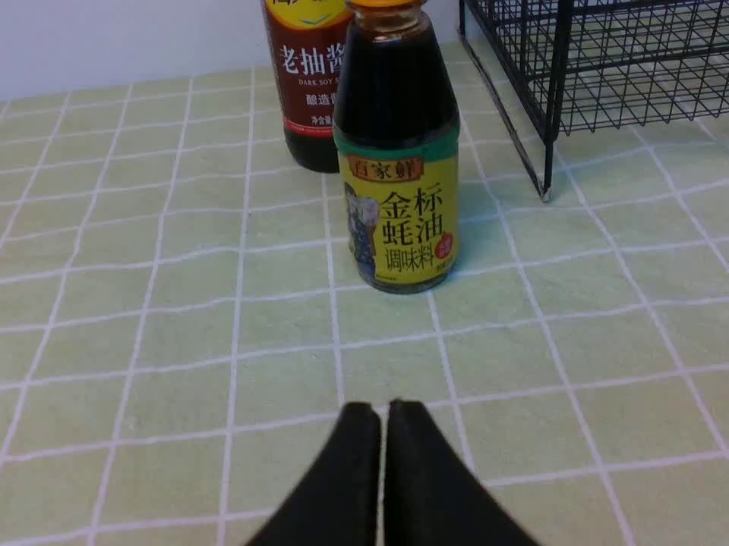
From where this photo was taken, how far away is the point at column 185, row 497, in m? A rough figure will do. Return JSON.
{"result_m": 0.26}
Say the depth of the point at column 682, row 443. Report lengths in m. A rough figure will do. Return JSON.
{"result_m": 0.26}
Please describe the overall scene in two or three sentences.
Two bottles with Chinese labels stand on a pale greenish surface marked with a grid of light lines. Part of a black wire-mesh structure is visible at the upper right. The dark tips of a gripper extend into view from the bottom edge.
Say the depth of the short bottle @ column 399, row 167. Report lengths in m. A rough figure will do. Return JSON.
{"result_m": 0.29}
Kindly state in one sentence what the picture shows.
The picture shows two dark condiment bottles on a surface with a grid pattern, with black wire mesh nearby and a dark gripper in the foreground.
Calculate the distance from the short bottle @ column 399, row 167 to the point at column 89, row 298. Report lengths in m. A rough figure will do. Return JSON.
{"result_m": 0.18}
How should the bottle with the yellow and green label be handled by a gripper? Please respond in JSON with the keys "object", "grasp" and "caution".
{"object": "bottle with the yellow and green label", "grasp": "Close the fingers on opposite sides of the body and keep the bottle upright while lifting.", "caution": "Use moderate force and avoid striking the bottle behind it."}
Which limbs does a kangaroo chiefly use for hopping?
A kangaroo chiefly uses its hind legs for hopping.
